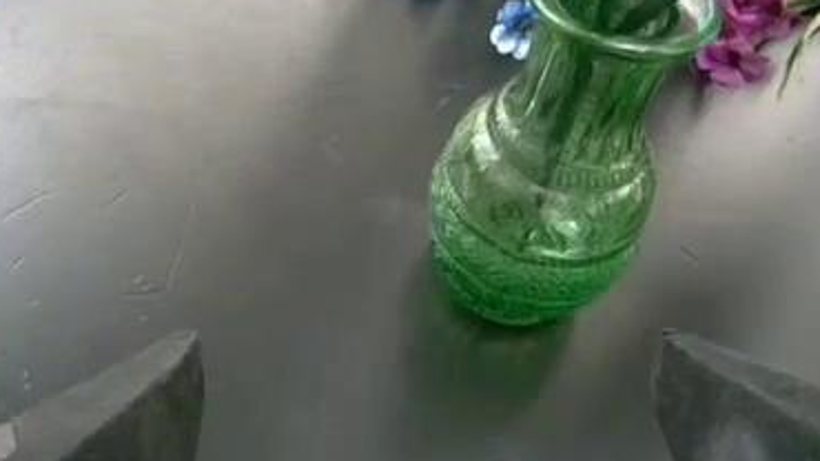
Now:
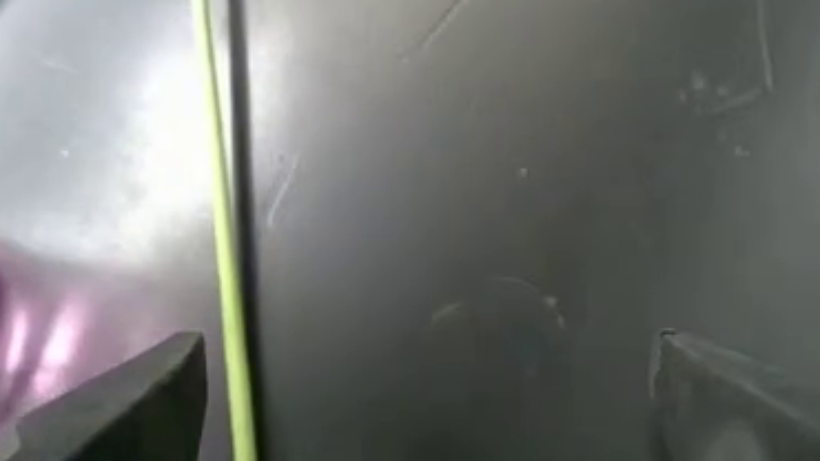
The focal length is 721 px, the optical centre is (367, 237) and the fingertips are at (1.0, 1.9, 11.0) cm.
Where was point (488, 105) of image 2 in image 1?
[30, 263]
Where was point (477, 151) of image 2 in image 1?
[15, 288]
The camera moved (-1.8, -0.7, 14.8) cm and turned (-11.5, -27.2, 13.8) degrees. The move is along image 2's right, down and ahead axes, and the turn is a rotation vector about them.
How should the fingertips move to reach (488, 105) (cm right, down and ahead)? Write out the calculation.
Match in image 1: (30, 263)
Lens distortion: small
With the camera's turn undone = (30, 263) rotated by (11.5, 27.2, -13.8) degrees = (389, 154)
Disparity in x = 389 - 488 = -99 px
Pixels from centre = 389 - 367 = 22 px
Depth = (focal length * move right - pixels from centre * move ahead) / disparity = (721 * (-1.8) - 22 * 14.8) / (-99) = (-1297.8 - 325.6) / (-99) = -1623.4 / (-99) = 16.4 cm
Right of the camera = (x - centre x) * depth / focal length = (488 - 367) * 16.4 / 721 = 2.8 cm
Down from the camera = (y - centre y) * depth / focal length = (105 - 237) * 16.4 / 721 = -3.0 cm
From the fingertips = (right, down, depth) - fingertips = (2.8, -3.0, 16.4) - (1.0, 1.9, 11.0) = (1.8, -4.9, 5.4) cm
Would the fingertips close on that exact spot? no
